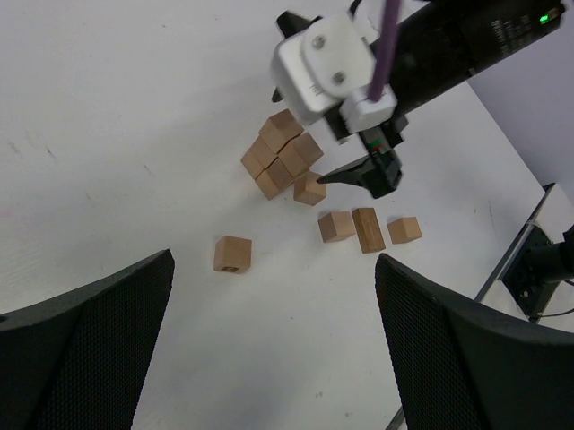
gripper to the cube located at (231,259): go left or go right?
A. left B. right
A
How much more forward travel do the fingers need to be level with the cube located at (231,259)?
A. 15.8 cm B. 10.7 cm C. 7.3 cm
B
